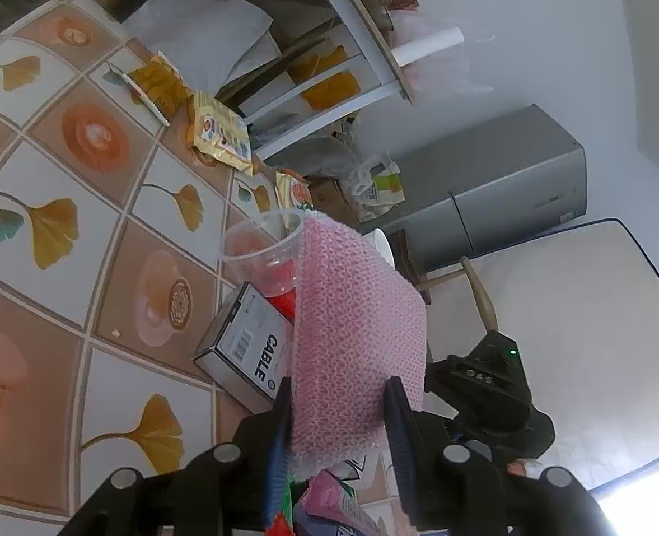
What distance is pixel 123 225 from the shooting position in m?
0.207

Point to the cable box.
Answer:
[246,347]

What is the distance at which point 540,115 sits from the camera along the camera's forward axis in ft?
5.861

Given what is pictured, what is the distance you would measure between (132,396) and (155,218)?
5.38 inches

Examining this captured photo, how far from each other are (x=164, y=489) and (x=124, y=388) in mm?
125

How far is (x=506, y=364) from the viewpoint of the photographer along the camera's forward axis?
0.262 meters

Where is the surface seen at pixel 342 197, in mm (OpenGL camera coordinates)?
(62, 332, -1595)

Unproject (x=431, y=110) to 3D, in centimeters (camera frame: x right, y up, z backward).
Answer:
(65.4, 104.1, -201.6)

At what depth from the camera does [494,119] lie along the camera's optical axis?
1.987 metres

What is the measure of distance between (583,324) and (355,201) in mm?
1350

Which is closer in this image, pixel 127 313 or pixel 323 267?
pixel 323 267

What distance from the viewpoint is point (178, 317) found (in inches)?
8.82

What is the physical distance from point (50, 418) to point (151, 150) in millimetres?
228

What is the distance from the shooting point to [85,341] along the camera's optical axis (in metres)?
0.150

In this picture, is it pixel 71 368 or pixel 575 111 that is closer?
pixel 71 368

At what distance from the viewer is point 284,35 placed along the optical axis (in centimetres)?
128.6

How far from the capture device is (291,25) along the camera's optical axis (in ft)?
4.666
